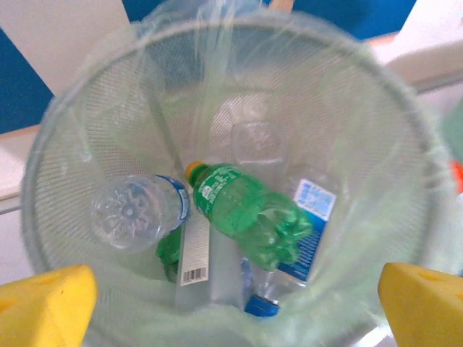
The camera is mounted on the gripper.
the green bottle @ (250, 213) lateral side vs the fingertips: right
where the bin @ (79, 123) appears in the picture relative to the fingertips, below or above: above
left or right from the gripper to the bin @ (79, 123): left
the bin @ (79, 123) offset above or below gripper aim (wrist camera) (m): 0.013 up
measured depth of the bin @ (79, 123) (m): 0.216
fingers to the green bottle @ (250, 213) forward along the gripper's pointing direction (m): 0.127
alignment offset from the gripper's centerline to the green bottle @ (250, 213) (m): 0.013 right; 0.059 down
